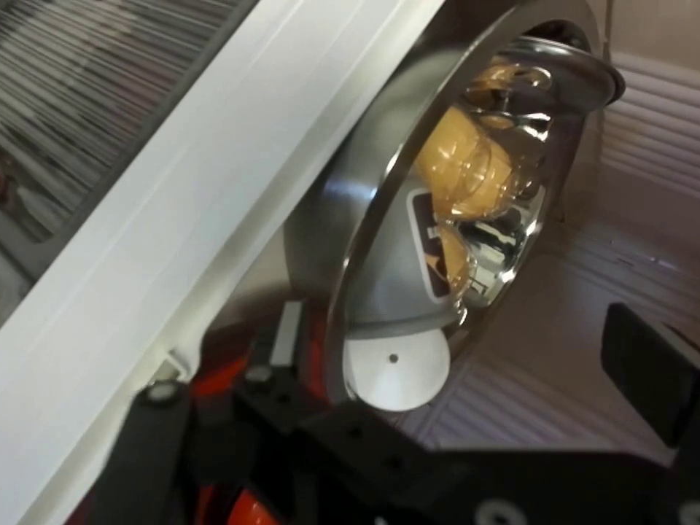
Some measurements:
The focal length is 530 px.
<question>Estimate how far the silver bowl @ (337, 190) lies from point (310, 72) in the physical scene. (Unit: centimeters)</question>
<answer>4.2</answer>
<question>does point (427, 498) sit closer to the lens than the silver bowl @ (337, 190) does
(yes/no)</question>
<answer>Yes.</answer>
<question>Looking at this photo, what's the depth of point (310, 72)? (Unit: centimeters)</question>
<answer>18.6</answer>
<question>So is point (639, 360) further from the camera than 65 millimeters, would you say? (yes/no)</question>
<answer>Yes.</answer>
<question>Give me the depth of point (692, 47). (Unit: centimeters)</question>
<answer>23.6</answer>
